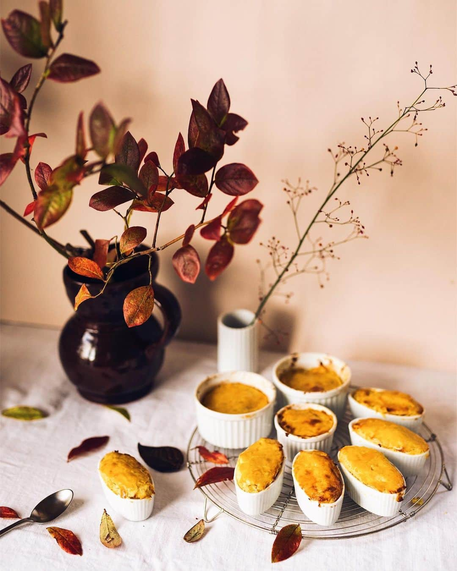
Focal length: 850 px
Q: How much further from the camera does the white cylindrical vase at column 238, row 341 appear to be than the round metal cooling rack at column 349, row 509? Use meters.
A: Approximately 0.23 m.
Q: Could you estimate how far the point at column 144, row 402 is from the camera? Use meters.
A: Approximately 1.26 m.
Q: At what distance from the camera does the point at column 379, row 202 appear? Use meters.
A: Approximately 1.24 m.
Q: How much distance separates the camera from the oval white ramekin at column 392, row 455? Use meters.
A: Approximately 1.05 m.
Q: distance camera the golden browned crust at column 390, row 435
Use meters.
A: Approximately 1.07 m.
